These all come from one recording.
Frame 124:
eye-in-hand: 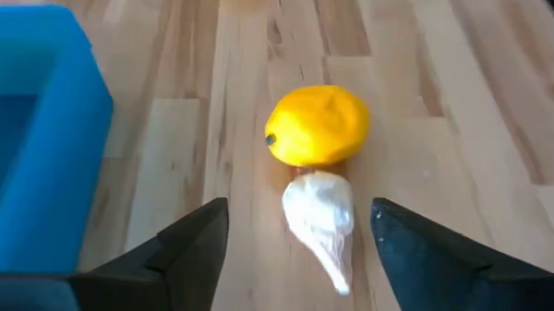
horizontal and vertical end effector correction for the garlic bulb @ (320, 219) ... Right: 14mm / down: 30mm.
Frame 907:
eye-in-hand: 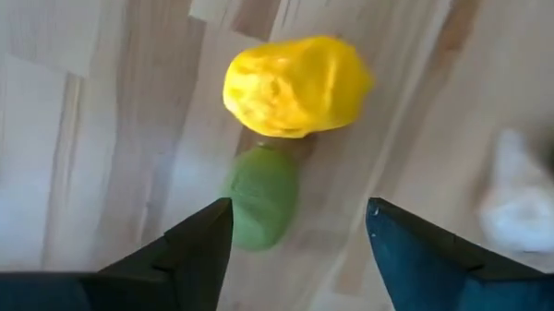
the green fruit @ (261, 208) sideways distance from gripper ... Left: 17mm.
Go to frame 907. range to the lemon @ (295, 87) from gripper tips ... 49mm.
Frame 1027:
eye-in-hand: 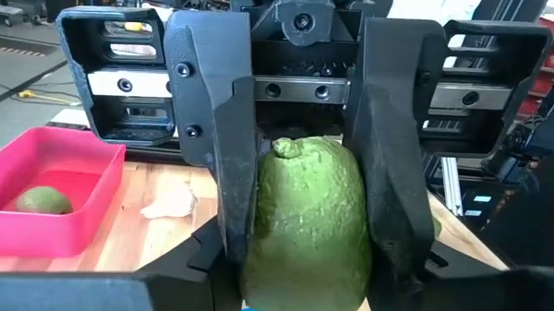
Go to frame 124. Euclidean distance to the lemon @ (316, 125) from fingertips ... 66mm.
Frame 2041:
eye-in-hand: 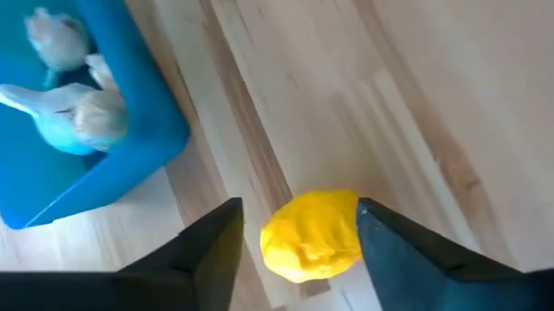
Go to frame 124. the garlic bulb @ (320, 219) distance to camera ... 164mm.
